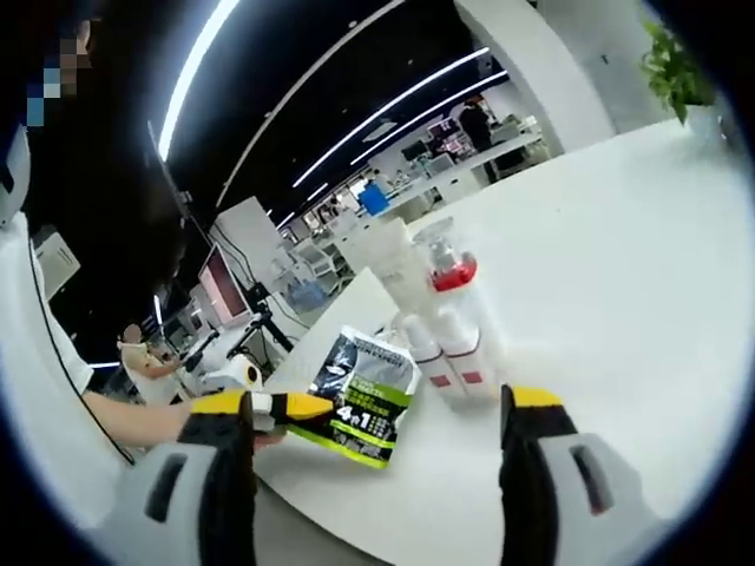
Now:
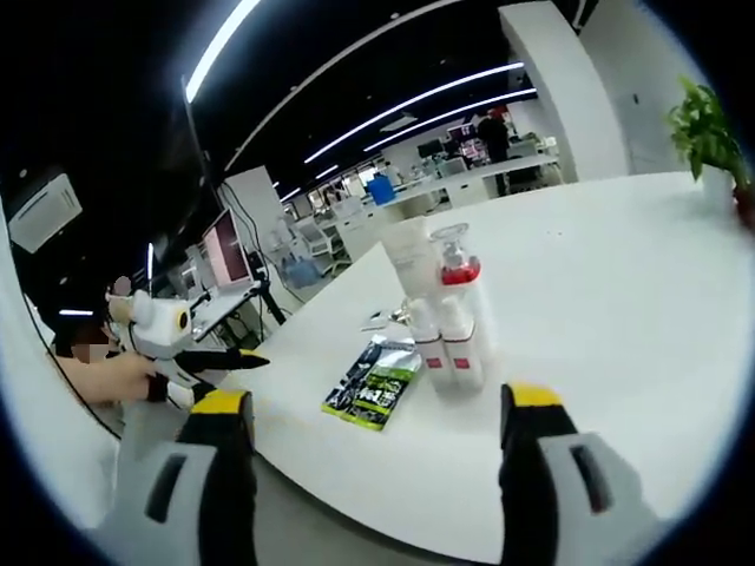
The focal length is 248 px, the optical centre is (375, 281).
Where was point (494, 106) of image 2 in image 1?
[470, 96]
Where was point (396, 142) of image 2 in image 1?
[381, 149]
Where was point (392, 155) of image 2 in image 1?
[379, 163]
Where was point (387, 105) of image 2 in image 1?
[364, 115]
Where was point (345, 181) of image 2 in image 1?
[337, 197]
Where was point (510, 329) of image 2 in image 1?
[523, 325]
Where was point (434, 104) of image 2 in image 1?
[410, 105]
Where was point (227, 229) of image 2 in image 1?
[218, 266]
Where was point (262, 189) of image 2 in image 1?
[255, 219]
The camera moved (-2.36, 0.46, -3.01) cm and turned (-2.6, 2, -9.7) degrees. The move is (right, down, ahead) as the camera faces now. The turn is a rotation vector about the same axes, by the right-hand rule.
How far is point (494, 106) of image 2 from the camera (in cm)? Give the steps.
Match in image 1: (470, 96)
Lens distortion: too large to triangulate
Depth ≈ 399.2 cm
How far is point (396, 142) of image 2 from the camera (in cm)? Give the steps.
Match in image 1: (381, 149)
Lens distortion: too large to triangulate
Depth ≈ 503.6 cm
